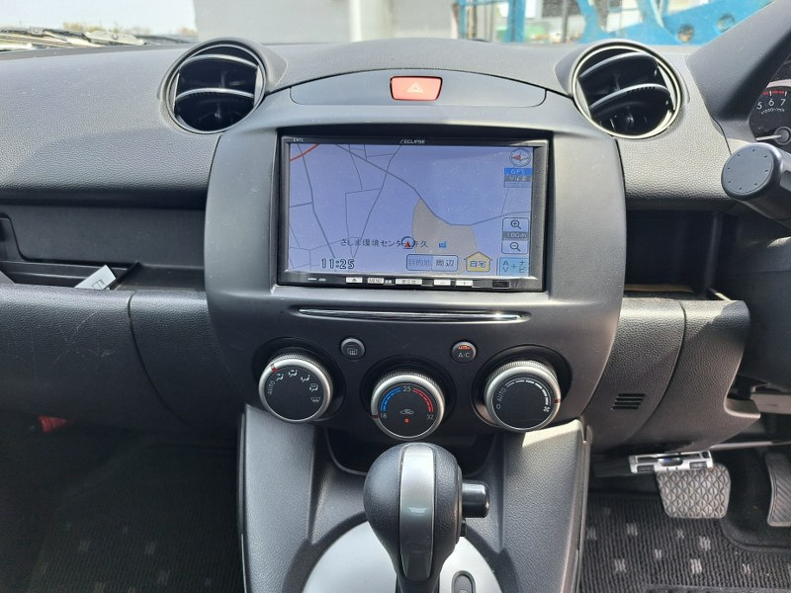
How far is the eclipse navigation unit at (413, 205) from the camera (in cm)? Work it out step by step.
Edge pixels: (280, 210), (544, 217)
Actual span ~ 17.3 cm
Span in the image = sqrt((544 - 280)**2 + (217 - 210)**2) = 264 px
Focal length ~ 550 px
Distance = focal length * actual span / span in the image = 550 * 17.3 / 264 = 36.0 cm
